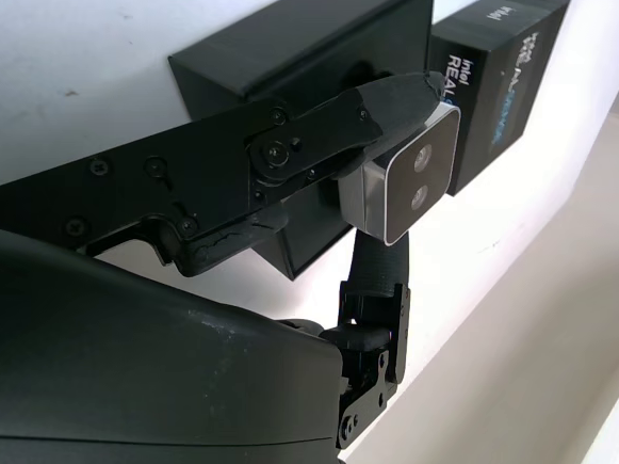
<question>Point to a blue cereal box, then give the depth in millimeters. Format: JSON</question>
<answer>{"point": null, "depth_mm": null}</answer>
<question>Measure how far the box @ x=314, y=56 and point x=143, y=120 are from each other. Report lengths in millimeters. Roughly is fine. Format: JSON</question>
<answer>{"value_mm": 59}</answer>
